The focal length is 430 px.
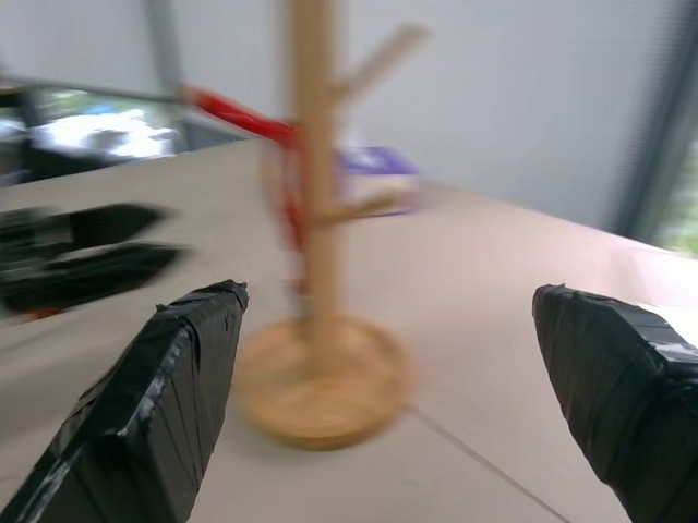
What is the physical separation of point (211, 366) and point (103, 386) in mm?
19

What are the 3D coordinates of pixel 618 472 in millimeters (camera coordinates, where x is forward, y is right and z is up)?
(70, 46, -35)

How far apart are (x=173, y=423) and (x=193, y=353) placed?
0.012 metres

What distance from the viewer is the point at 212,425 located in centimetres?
7.8

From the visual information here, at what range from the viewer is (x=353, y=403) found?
0.922ft

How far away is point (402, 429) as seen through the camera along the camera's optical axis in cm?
27.8

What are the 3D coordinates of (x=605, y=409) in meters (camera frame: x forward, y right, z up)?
(0.072, 0.045, -0.025)

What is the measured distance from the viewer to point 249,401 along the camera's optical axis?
286 mm

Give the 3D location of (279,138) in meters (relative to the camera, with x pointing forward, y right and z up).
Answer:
(0.219, -0.032, 0.063)

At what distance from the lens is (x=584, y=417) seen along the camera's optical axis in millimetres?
79

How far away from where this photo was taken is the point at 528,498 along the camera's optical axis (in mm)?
240

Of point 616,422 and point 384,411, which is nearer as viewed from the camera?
point 616,422

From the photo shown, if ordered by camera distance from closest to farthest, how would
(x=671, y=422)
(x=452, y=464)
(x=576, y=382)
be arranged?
(x=671, y=422), (x=576, y=382), (x=452, y=464)

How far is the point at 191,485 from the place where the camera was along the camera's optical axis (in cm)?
7.1

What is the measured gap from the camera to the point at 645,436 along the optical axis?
64mm

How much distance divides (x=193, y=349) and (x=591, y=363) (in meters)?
0.070

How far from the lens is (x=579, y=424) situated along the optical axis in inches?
3.19

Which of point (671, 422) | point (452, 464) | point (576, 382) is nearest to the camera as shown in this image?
point (671, 422)

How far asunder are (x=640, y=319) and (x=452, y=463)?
0.217 m

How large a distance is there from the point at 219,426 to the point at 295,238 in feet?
0.569

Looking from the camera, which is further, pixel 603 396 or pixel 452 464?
pixel 452 464

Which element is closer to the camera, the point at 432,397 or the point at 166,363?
the point at 166,363
